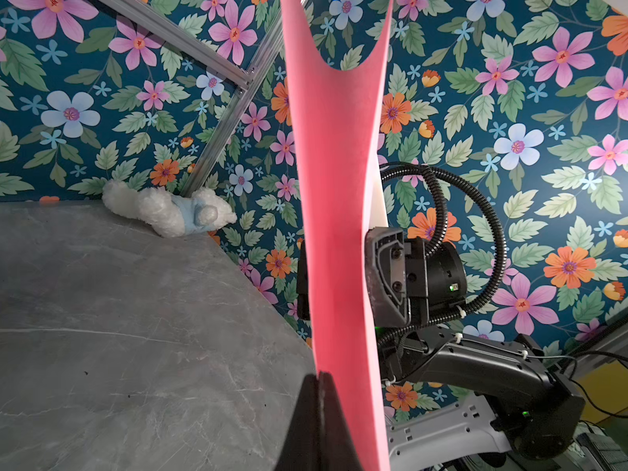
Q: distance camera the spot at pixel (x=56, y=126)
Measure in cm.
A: 48.7 cm
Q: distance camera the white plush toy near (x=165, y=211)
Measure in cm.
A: 57.1 cm
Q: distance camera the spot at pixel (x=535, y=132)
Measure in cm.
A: 52.8 cm
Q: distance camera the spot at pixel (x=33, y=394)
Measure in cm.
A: 34.7 cm
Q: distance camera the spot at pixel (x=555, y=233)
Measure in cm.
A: 54.2 cm
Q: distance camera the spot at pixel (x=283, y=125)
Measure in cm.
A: 73.9 cm
